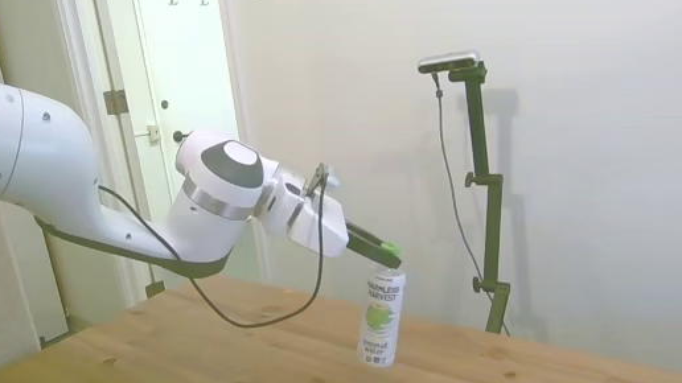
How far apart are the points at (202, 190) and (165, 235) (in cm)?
8.0
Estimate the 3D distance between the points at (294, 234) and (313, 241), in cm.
2.8
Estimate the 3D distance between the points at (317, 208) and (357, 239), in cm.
7.3
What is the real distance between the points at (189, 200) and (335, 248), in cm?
19.6
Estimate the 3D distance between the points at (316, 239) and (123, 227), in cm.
24.0
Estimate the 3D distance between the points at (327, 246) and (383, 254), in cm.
12.0
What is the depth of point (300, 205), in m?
0.683
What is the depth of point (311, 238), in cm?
67.6
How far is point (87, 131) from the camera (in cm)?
52.2
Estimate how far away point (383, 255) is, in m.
0.756
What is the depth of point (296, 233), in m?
0.680
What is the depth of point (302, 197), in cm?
71.2
